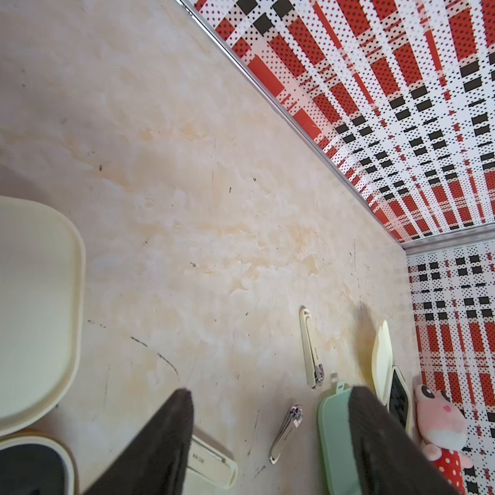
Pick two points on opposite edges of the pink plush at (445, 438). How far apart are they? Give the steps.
Real span ~ 7.8 cm
Edges: (425, 442), (465, 435)
Span in pixels = sqrt((465 - 425)**2 + (442 - 435)**2) = 41 px
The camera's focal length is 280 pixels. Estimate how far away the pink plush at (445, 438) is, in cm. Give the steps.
Distance = focal length * real span / span in pixels = 280 * 7.8 / 41 = 53.3 cm
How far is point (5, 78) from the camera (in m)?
0.170
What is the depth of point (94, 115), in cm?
20.7
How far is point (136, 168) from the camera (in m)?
0.225
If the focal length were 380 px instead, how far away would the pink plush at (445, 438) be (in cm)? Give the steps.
Distance = focal length * real span / span in pixels = 380 * 7.8 / 41 = 72.3 cm
